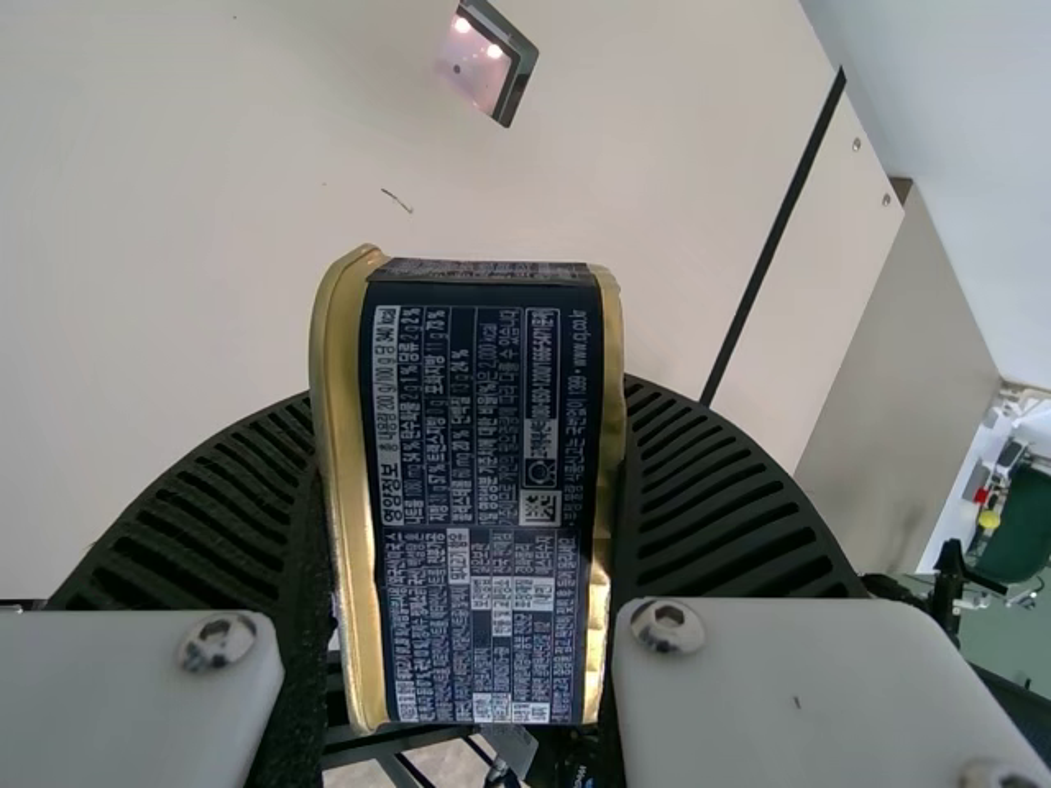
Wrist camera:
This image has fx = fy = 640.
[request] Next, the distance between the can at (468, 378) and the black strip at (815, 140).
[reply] About 640 mm.
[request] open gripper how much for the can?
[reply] I'd put it at 46 mm.
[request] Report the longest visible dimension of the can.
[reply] Maybe 83 mm.
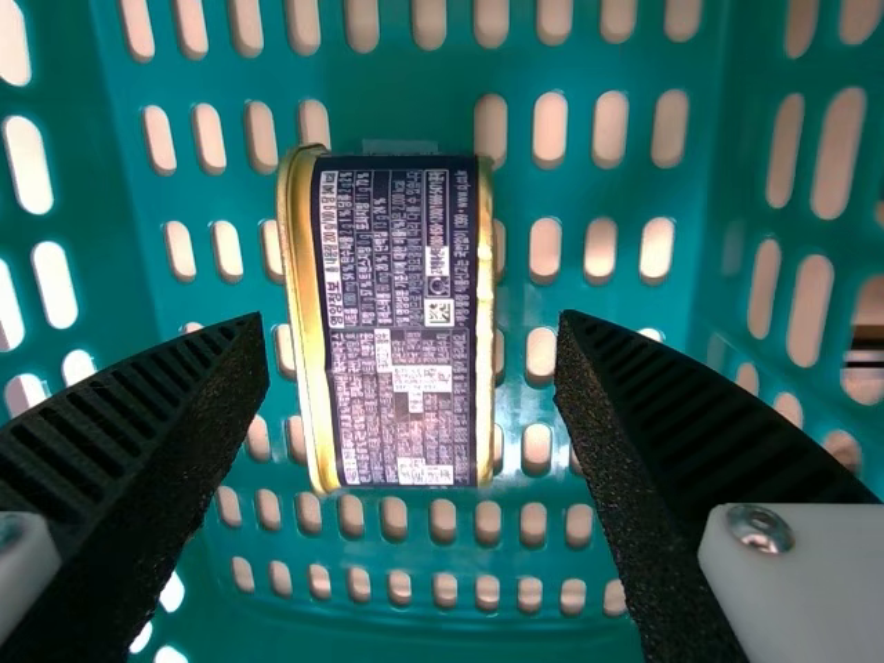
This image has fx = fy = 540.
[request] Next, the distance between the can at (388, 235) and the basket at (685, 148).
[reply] About 101 mm.
